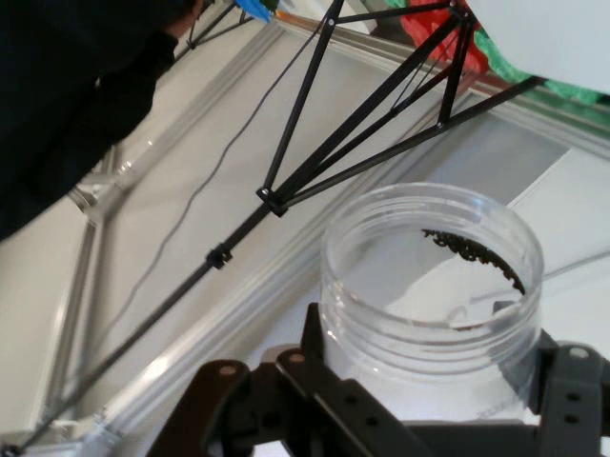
the spot at 369,187 z distance from camera ... 1139 mm
the spot at 580,144 camera depth ... 867 mm
distance camera to the spot at 163,119 ... 3070 mm
the spot at 75,247 distance from the spot at 369,187 ... 1800 mm
the spot at 131,249 camera distance ... 2247 mm
the spot at 608,125 depth (from camera) ... 801 mm
